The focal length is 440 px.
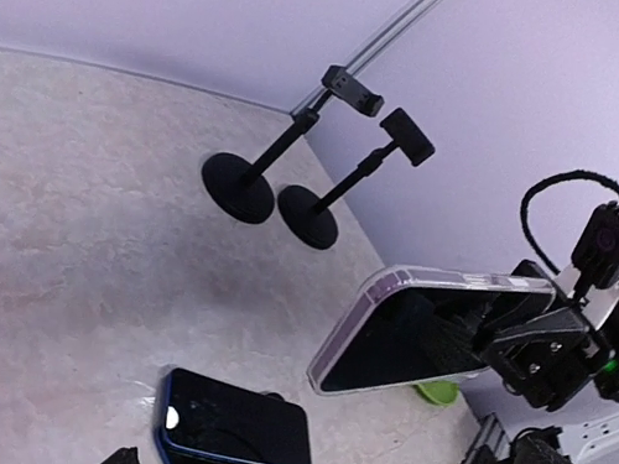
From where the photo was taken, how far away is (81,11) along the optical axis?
1.511ft

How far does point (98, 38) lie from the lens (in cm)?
51.5

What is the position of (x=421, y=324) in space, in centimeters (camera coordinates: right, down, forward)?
(4.9, 4.0, 18.4)

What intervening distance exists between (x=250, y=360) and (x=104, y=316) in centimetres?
15.4

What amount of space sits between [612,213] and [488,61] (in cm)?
60.7

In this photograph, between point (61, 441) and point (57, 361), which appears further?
point (57, 361)

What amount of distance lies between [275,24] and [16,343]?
612mm

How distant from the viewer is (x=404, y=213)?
2.733 feet

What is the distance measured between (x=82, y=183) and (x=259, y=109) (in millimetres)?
453

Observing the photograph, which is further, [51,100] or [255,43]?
[255,43]

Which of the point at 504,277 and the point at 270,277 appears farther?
the point at 270,277

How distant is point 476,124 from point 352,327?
2.263ft

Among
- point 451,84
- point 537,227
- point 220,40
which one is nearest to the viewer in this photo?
point 220,40

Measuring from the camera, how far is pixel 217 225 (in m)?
0.511

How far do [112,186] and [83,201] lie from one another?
44 mm

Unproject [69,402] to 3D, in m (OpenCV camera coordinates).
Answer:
(-0.174, 0.120, 0.266)

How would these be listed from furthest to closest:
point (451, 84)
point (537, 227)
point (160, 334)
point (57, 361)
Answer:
point (451, 84)
point (537, 227)
point (160, 334)
point (57, 361)

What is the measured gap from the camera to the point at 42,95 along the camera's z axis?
0.416 m

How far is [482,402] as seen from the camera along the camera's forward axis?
0.751m

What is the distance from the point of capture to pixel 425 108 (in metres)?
0.803

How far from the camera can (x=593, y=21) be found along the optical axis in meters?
0.609

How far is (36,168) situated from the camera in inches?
14.27

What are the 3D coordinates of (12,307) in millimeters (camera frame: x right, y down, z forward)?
(-225, 53, 275)
